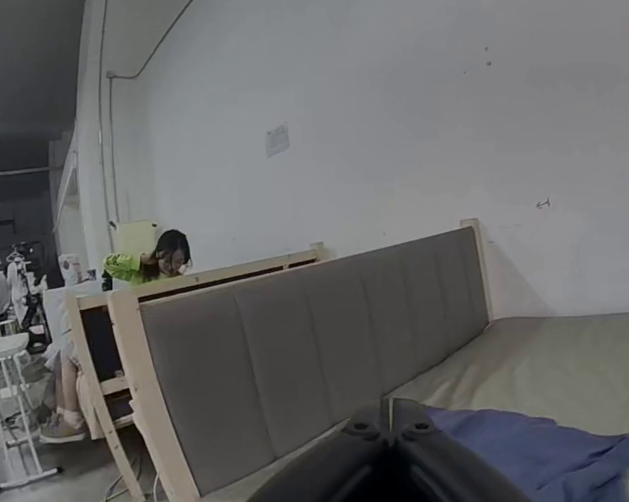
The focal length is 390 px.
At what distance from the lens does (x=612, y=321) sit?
2.989 feet

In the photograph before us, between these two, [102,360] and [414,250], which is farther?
[102,360]

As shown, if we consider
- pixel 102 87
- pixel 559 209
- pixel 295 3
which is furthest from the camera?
pixel 102 87

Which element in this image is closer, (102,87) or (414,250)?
(414,250)

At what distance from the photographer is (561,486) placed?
369 mm

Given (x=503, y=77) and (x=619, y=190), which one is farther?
(x=503, y=77)

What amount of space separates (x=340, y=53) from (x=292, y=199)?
2.731 ft

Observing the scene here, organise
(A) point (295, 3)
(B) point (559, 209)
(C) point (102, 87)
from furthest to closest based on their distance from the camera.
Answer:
1. (C) point (102, 87)
2. (A) point (295, 3)
3. (B) point (559, 209)

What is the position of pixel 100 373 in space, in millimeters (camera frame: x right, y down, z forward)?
(-820, 455, 1300)

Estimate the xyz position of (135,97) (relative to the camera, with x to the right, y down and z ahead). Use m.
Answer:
(-2.227, -1.787, 4.194)

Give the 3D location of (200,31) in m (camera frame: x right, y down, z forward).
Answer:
(-1.038, -1.812, 2.880)

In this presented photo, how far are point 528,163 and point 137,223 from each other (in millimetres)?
3516

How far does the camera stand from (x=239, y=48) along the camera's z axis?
242.6 centimetres

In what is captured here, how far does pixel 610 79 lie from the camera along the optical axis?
88.6 cm

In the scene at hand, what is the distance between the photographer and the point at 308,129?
1985 millimetres

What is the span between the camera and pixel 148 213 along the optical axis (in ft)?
14.02

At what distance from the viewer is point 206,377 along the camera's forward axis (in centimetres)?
64.0

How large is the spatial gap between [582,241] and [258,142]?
6.245 feet

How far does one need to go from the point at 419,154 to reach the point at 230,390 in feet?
3.95

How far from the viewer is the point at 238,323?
689 millimetres

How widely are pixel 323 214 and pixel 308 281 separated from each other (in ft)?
3.98

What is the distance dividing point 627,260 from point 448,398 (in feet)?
2.51

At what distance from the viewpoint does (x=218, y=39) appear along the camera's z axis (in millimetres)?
2638
